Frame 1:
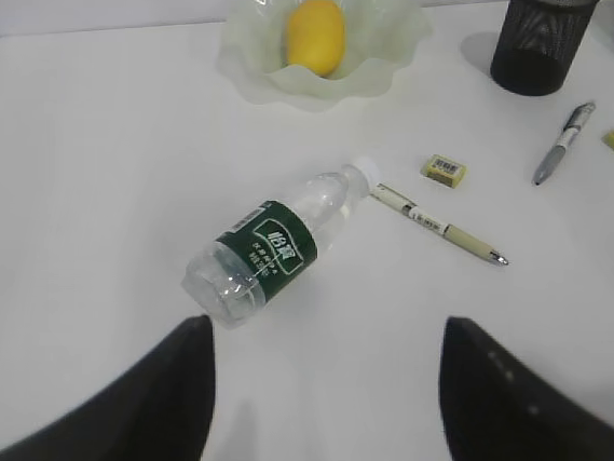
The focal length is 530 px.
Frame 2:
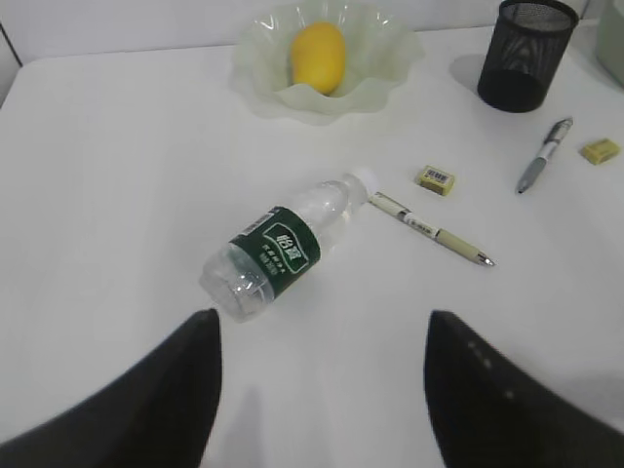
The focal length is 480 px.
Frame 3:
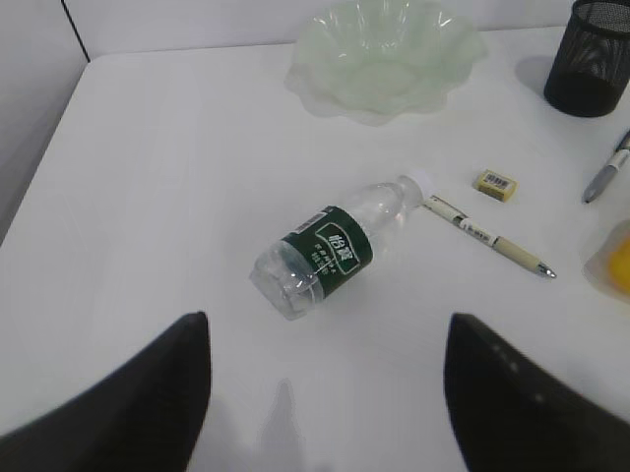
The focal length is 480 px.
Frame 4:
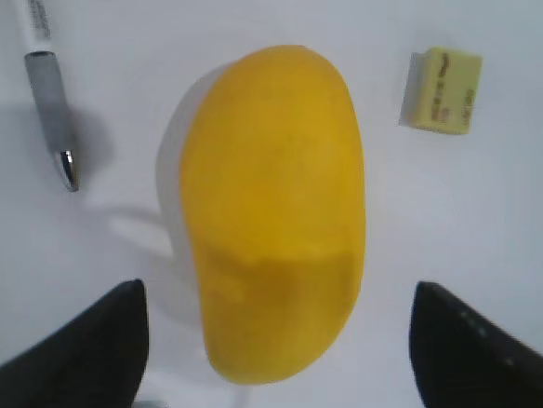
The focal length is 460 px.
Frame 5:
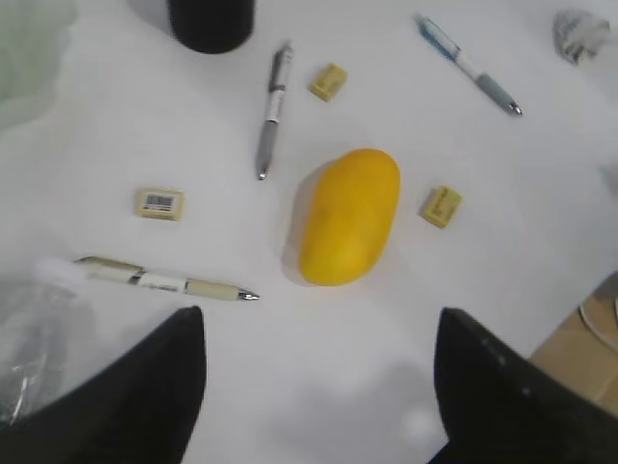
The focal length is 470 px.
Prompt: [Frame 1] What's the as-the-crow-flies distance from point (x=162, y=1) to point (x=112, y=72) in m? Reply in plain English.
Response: Between point (x=162, y=1) and point (x=112, y=72), the distance is 0.111m.

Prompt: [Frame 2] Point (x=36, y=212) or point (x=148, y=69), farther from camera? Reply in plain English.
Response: As for point (x=36, y=212) and point (x=148, y=69), the farther away is point (x=148, y=69).

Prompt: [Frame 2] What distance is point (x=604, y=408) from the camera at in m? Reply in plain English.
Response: Seen from the camera, point (x=604, y=408) lies at a depth of 0.344m.

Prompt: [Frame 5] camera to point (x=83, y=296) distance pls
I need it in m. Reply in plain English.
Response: Point (x=83, y=296) is at a depth of 0.347m.

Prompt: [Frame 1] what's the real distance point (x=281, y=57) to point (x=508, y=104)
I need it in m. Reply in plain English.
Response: The estimated distance from point (x=508, y=104) to point (x=281, y=57) is 0.249m.

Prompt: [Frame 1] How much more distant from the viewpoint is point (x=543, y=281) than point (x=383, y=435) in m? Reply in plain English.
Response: Taking point (x=383, y=435) as the reference, point (x=543, y=281) is farther away by 0.070m.

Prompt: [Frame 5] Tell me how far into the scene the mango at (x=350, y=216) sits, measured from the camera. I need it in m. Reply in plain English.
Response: Along the camera's viewing axis, the mango at (x=350, y=216) is 0.343m out.

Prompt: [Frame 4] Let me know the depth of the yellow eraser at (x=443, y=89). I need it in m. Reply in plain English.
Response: From the lens, the yellow eraser at (x=443, y=89) is about 0.183m away.

